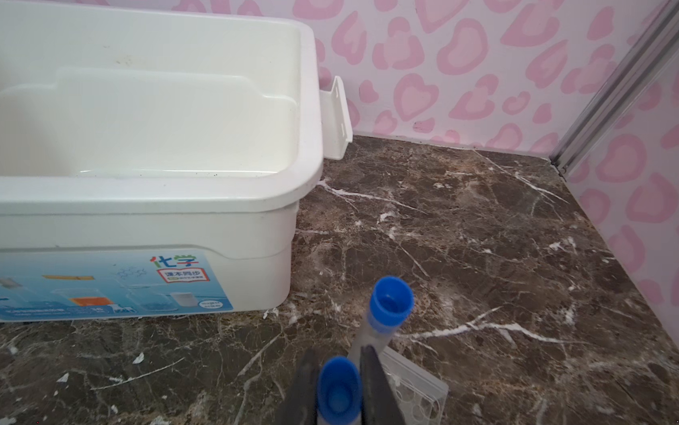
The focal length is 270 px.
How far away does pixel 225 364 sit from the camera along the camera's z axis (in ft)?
0.748

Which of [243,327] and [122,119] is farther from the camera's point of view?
[122,119]

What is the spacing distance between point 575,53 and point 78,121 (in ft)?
2.152

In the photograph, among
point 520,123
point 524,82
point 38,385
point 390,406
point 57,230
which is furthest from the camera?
point 520,123

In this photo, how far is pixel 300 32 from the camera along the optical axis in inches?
9.88

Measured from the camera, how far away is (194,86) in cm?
28.8

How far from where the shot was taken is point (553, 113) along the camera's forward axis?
0.459 meters

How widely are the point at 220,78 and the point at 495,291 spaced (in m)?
0.367

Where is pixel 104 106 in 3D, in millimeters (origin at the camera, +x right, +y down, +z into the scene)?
(-258, -109, 291)

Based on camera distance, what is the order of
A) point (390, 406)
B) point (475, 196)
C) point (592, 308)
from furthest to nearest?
point (475, 196)
point (592, 308)
point (390, 406)

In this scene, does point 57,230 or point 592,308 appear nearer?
point 57,230

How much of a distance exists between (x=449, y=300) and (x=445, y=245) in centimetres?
6.8

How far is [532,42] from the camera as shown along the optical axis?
0.389m

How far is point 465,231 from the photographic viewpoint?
13.68 inches

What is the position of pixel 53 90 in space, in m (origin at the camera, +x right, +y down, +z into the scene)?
(-0.299, -0.119, 0.276)

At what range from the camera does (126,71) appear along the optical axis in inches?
10.75

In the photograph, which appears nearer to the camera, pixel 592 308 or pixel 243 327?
pixel 243 327

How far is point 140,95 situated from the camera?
288 mm

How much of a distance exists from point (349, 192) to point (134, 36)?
0.906 feet

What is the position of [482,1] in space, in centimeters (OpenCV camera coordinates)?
(19.0, -26.4, 36.0)

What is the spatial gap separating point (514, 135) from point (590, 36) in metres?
0.154

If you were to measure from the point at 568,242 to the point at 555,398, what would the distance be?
19.7cm

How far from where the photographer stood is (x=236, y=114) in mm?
312
